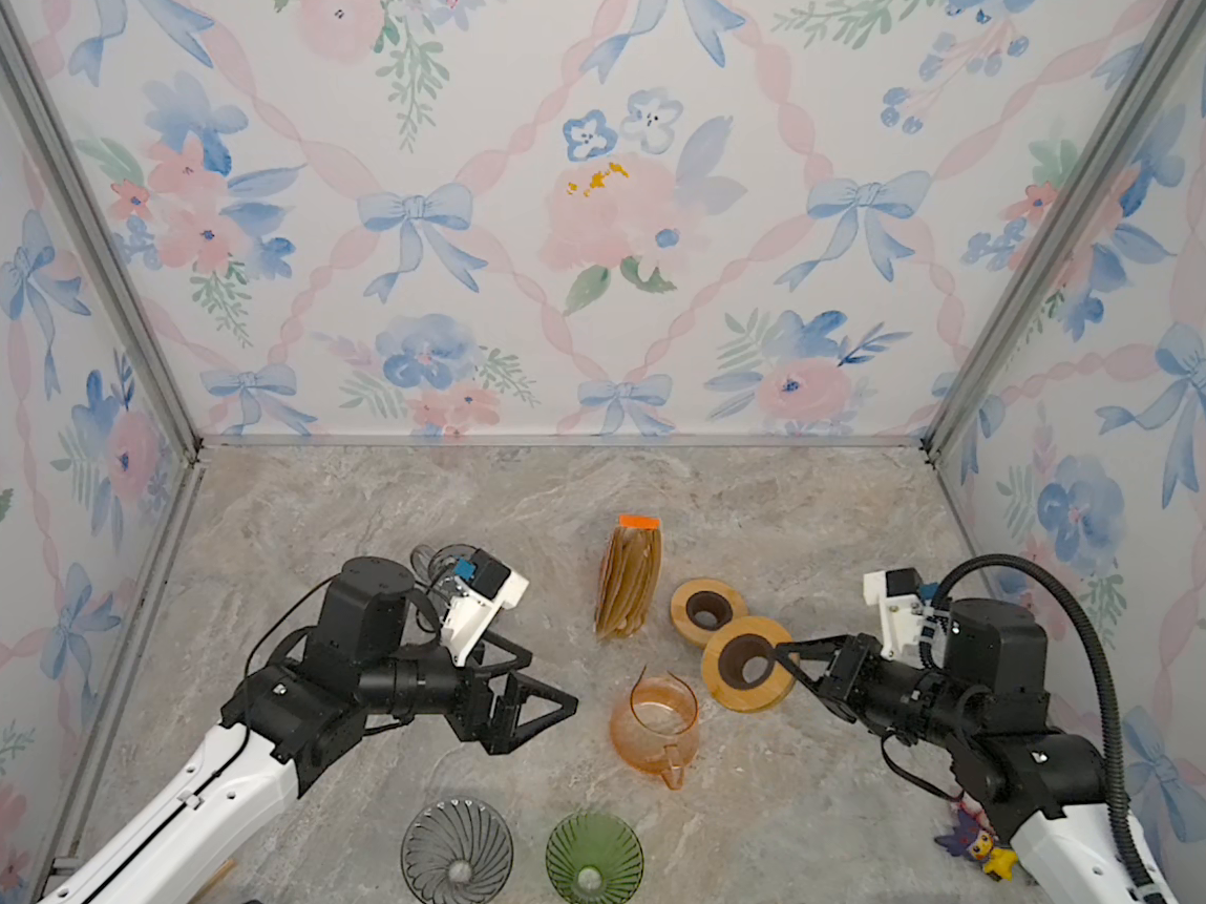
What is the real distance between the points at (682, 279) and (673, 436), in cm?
29.1
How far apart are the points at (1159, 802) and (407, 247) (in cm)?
108.3
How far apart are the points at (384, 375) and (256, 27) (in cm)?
47.8
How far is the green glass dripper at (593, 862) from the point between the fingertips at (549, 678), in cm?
24.4
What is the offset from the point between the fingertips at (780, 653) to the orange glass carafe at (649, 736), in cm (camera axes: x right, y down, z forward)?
-10.0, 13.0, 17.6
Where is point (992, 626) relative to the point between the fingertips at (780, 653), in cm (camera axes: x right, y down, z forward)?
9.5, -5.2, -18.9
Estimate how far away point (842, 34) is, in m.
0.85
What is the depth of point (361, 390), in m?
1.22
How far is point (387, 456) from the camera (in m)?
1.23
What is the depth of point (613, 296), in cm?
109.0
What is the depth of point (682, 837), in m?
0.86
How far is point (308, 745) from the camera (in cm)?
53.1
